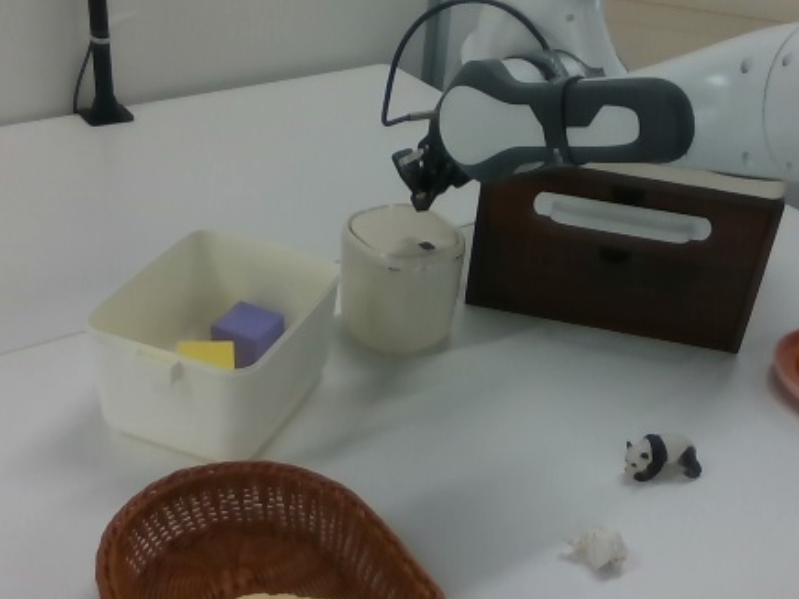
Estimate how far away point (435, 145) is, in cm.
112.9
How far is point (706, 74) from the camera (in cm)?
77.7
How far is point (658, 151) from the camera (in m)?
0.800
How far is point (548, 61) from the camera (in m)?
0.943
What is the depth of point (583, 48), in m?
0.949
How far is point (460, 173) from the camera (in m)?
1.187
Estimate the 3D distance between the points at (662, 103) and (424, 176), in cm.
44.8
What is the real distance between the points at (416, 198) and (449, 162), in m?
0.088
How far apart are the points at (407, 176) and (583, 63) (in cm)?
26.7
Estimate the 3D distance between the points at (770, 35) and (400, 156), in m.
0.464
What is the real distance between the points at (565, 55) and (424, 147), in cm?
22.7
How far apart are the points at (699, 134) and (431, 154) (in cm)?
40.2
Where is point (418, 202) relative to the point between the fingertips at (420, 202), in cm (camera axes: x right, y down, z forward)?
-0.2, 0.2, -1.7
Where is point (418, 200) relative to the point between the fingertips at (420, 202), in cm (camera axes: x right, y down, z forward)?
-0.2, 0.0, -2.0
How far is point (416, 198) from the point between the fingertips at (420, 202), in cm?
2.4
